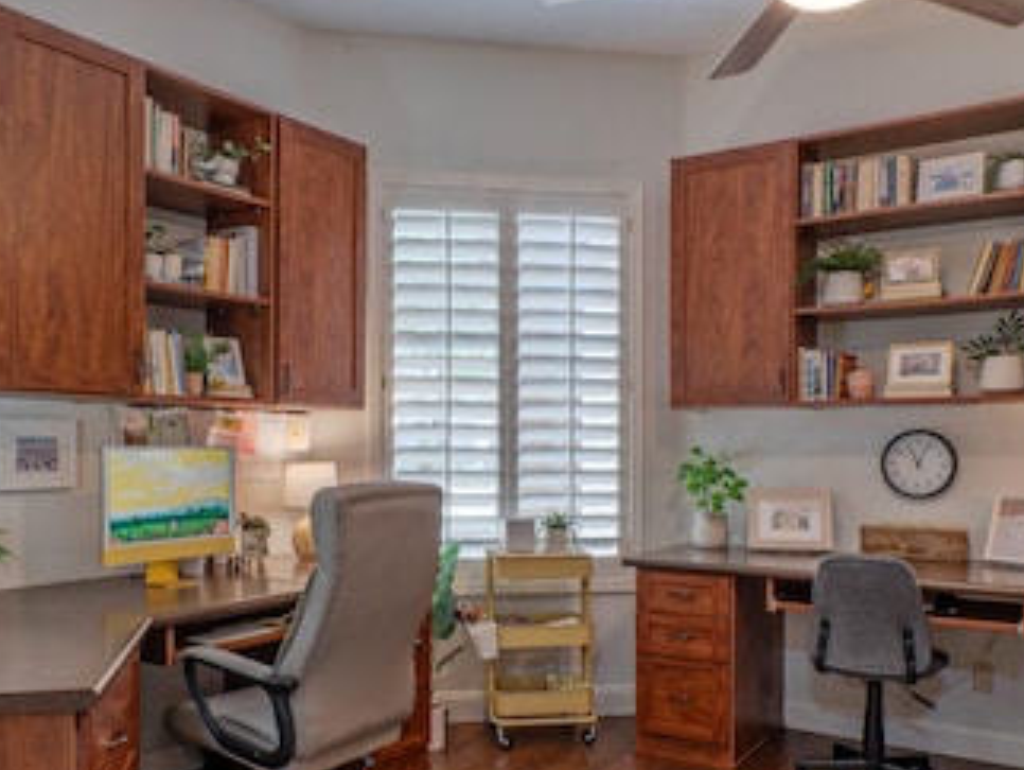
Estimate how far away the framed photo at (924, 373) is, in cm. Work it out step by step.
Endpoints: (885, 370), (955, 370)
True span ≈ 27.6 cm
Span in the image = 955 - 885 = 70 px
Focal length ≈ 950 px
Distance = focal length × true span / span in the image = 950 × 27.6 / 70 = 374.6 cm
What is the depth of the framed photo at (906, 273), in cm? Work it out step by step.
Endpoints: (880, 273), (940, 273)
True span ≈ 23.7 cm
Span in the image = 940 - 880 = 60 px
Distance = focal length × true span / span in the image = 950 × 23.7 / 60 = 375.2 cm
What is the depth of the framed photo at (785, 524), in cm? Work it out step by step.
Endpoints: (747, 520), (834, 520)
True span ≈ 37.8 cm
Span in the image = 834 - 747 = 87 px
Distance = focal length × true span / span in the image = 950 × 37.8 / 87 = 412.8 cm
